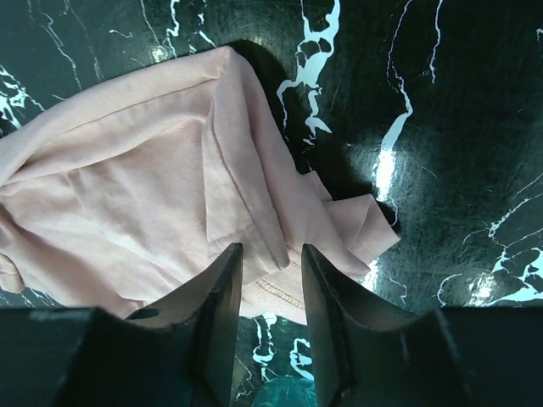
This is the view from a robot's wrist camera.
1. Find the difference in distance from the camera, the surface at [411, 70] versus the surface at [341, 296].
52 mm
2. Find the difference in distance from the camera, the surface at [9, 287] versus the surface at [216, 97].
197 mm
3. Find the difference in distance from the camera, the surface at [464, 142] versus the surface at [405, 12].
21 mm
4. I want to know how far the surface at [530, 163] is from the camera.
147 mm
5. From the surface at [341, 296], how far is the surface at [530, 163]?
122 mm
